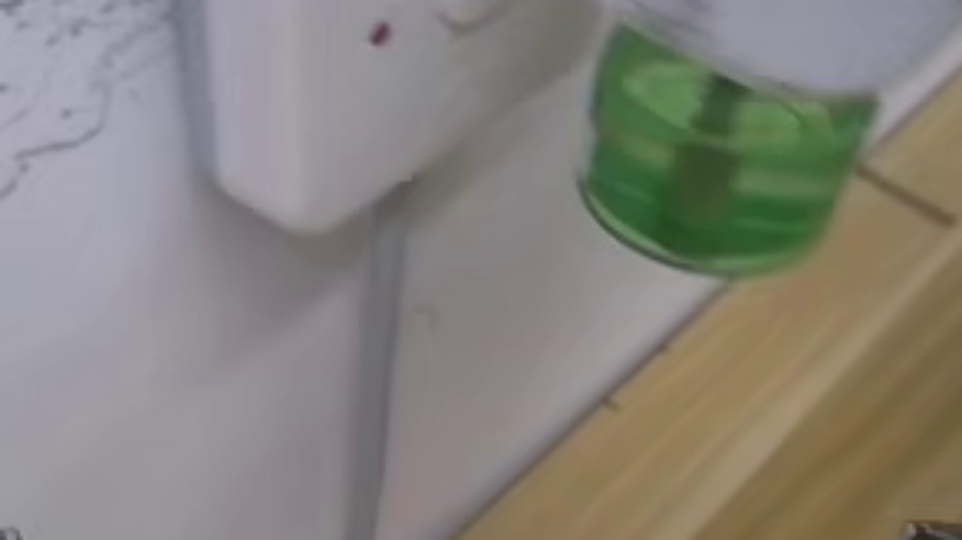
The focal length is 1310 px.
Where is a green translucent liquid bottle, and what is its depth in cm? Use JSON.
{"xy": [713, 172], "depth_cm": 18.7}
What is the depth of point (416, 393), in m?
0.340
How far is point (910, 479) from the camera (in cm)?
41.5
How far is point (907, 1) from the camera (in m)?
0.157
